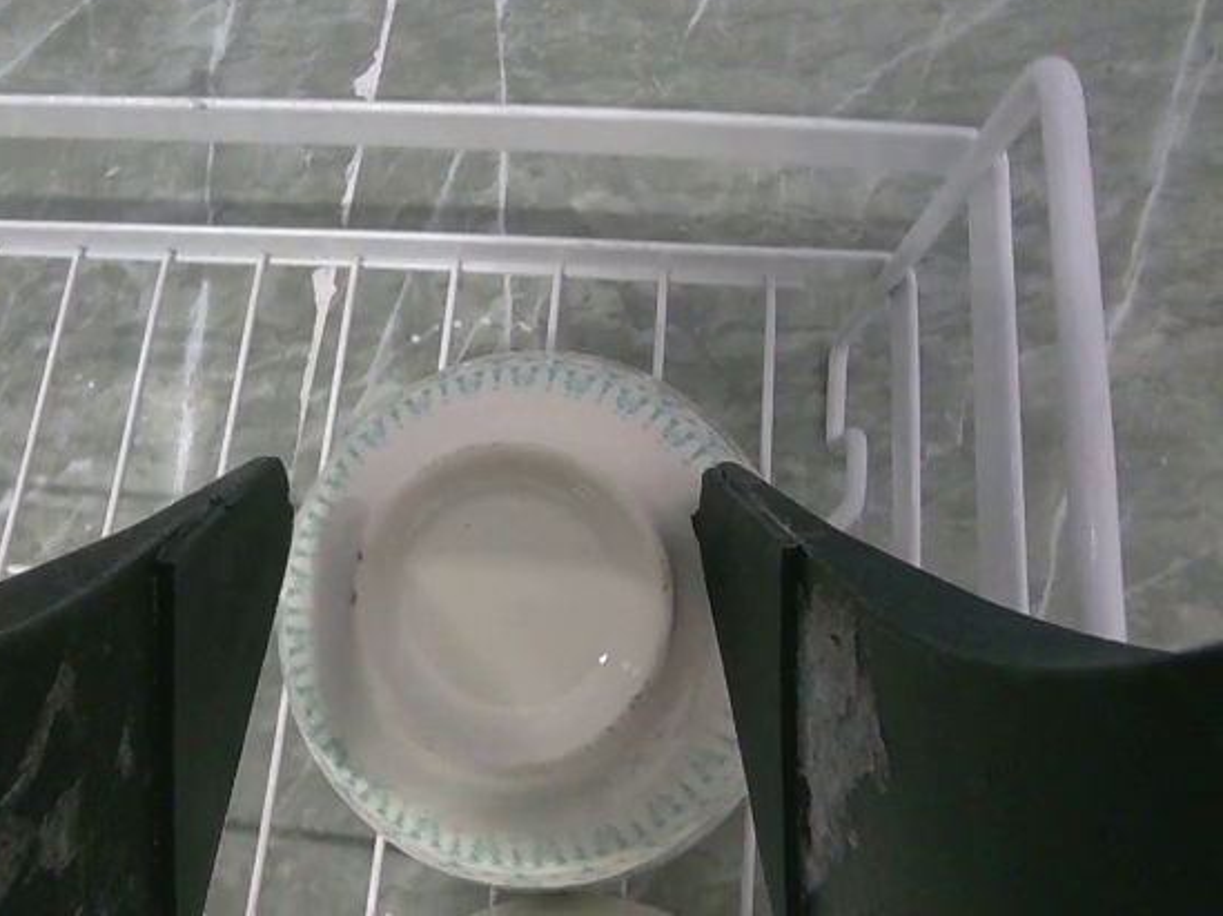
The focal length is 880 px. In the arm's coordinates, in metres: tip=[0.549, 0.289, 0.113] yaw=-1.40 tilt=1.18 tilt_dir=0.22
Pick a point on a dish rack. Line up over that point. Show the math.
Dish rack: pixel (967, 159)
Going straight down, the gripper lands at: (508, 473)
Gap right in the image ≈ 0.081 m
Gap up in the image ≈ 0.052 m
Image right, in the arm's axes = (cos(yaw), sin(yaw)) = (cos(-1.40), sin(-1.40)) = (0.170, -0.985)
Image up, in the arm's axes = (-sin(yaw), cos(yaw)) = (0.985, 0.170)
Move = gap right * image right + gap up * image up = 0.081 * (0.170, -0.985) + 0.052 * (0.985, 0.170) = (0.065, -0.071) m
Goal = tip + move = (0.549, 0.289) + (0.065, -0.071) = (0.614, 0.218) m
Distance to move = sqrt(0.065^2 + (-0.071)^2) = 0.096 m
Lined up to begin with (within 0.02 m)? 0.096 >= 0.02, so no
